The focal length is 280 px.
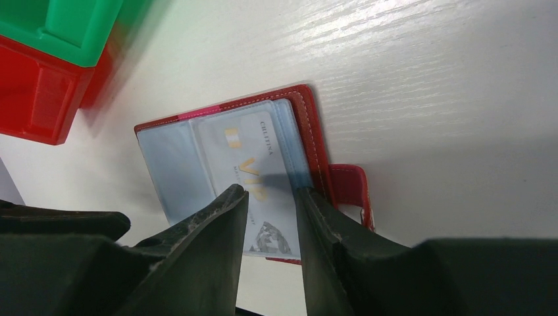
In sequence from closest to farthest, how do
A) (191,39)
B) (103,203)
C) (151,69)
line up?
1. (191,39)
2. (151,69)
3. (103,203)

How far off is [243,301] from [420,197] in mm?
175

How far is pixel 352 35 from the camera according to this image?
116mm

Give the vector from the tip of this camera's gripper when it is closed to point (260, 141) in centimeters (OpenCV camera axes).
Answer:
(-0.6, -2.7, 0.2)

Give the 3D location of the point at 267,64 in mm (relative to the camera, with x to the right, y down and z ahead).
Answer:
(-5, -47, 143)

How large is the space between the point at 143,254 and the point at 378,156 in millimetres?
110

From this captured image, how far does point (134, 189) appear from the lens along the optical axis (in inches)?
10.52

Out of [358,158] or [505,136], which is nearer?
[505,136]

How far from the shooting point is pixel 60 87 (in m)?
0.196

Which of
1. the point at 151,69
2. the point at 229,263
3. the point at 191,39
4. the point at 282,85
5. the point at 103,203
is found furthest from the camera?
the point at 103,203

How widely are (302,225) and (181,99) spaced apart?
12.1 cm

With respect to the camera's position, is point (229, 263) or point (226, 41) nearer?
point (229, 263)

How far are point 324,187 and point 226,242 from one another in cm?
7.1

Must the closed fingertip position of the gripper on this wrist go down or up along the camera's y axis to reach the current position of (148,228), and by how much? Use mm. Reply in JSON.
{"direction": "down", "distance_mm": 53}

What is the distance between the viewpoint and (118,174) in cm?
27.6

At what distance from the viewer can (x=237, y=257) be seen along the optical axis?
10.3 cm

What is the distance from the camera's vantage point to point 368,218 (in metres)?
0.135

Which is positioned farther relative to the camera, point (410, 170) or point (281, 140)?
point (281, 140)

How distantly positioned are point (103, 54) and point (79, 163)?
161 mm

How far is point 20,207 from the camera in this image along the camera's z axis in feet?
0.643

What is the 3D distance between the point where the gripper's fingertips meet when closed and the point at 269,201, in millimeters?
15

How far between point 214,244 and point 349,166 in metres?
0.083

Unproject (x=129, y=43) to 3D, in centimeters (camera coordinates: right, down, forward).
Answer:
(-10.3, -7.9, 19.7)

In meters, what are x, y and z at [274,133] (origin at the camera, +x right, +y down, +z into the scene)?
(-0.001, -0.012, 0.145)

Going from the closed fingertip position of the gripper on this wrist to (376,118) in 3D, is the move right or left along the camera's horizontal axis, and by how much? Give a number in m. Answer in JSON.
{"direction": "right", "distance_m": 0.045}

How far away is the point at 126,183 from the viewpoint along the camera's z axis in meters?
0.272

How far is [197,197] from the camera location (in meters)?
0.202
